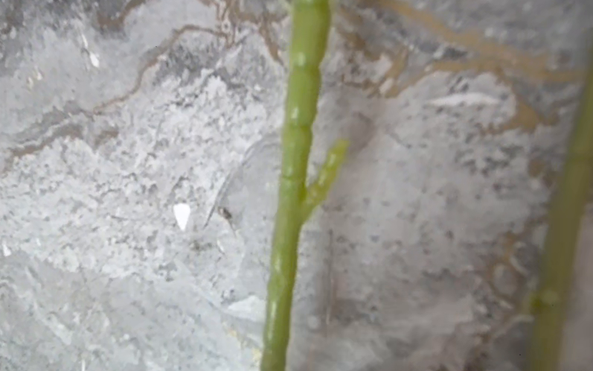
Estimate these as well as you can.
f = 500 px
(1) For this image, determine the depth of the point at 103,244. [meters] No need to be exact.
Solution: roughly 0.13 meters
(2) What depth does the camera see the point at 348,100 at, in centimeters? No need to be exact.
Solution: roughly 9 centimeters
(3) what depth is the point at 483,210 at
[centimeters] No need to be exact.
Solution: roughly 9 centimeters
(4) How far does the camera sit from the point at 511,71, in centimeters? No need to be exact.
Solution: roughly 8 centimeters
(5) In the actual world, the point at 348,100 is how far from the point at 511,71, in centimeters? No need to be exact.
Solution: roughly 3 centimeters
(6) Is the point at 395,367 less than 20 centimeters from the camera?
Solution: yes
